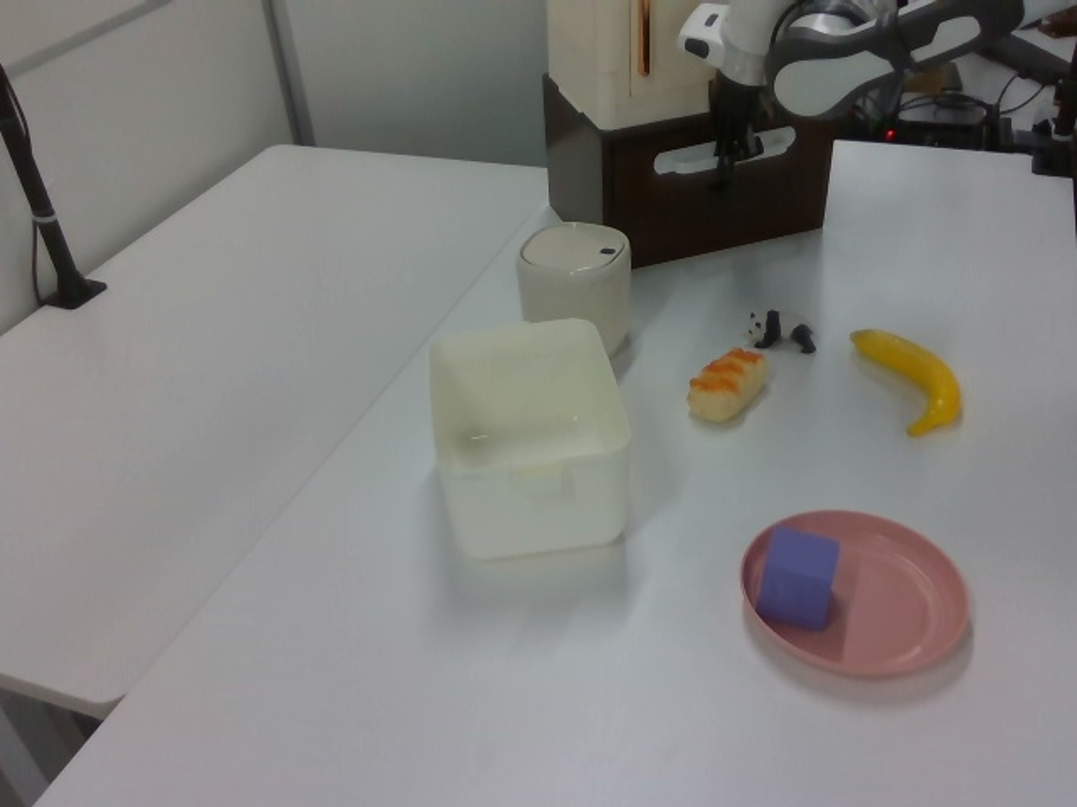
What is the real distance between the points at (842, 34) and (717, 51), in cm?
19.3
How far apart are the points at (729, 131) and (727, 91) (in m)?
0.076
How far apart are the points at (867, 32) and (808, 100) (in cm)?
8.7
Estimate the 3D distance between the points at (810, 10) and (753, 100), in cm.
16.9
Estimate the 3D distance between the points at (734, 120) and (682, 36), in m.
0.133
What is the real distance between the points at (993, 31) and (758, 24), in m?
0.262
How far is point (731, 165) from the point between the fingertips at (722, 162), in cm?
2.2
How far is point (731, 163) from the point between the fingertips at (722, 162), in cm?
2.7
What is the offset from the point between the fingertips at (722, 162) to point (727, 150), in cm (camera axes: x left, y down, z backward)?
0.3, -0.3, 5.3
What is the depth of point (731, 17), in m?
1.149
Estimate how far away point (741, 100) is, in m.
1.227
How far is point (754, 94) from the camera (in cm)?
121.9
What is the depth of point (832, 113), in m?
1.073
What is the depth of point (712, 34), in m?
1.185
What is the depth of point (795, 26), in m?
1.067
